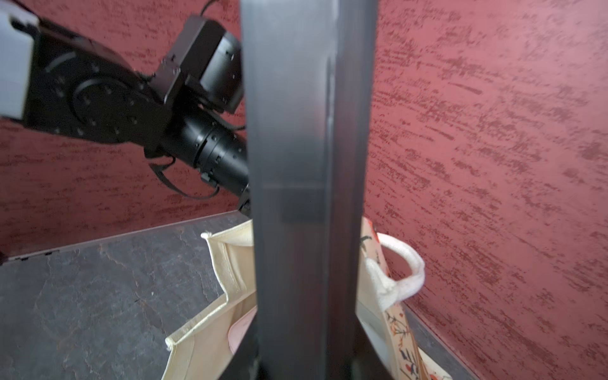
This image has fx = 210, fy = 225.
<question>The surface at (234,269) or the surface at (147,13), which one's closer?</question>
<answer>The surface at (234,269).</answer>
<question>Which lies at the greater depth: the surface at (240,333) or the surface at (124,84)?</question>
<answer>The surface at (124,84).</answer>
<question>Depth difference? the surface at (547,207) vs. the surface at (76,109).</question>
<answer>~21.5 centimeters.</answer>
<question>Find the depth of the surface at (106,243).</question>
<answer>~45.9 centimeters.</answer>
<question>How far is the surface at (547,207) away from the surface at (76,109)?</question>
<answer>~60.4 centimeters.</answer>
